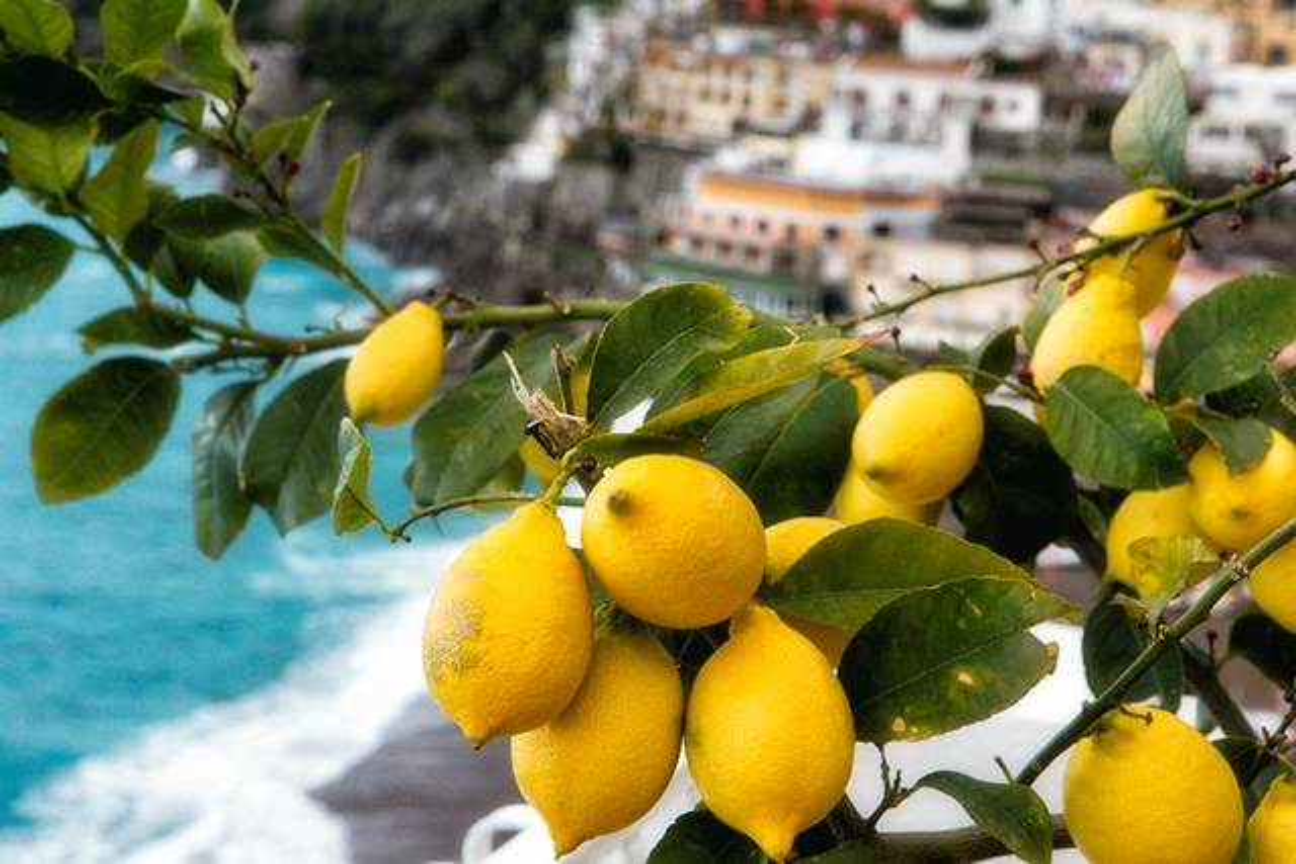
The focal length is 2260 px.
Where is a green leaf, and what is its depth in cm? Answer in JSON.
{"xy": [879, 571], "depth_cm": 86.0}
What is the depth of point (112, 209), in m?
1.290
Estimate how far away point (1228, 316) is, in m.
1.103
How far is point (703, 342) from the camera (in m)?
0.866
